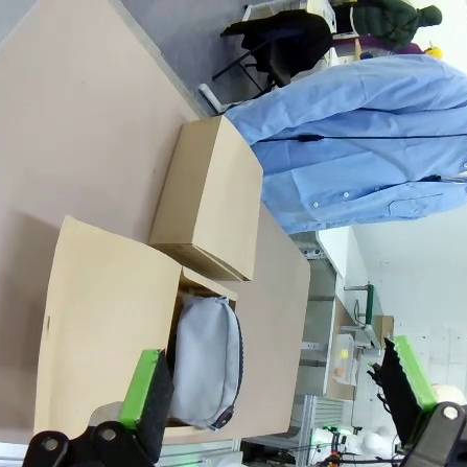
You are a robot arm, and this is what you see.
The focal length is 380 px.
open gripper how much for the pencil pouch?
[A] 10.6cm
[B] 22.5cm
[A] 10.6cm
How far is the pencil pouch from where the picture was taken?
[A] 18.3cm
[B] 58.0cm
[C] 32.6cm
[B] 58.0cm
